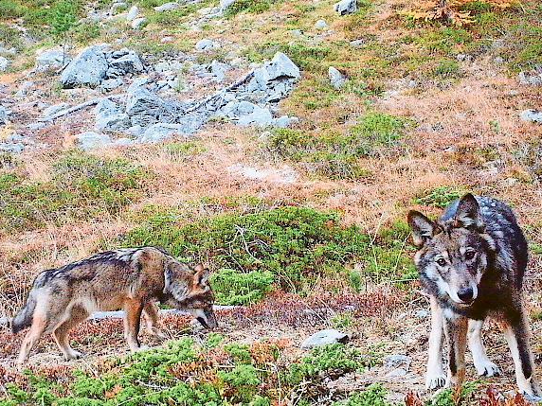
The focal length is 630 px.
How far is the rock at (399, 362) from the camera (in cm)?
541.8
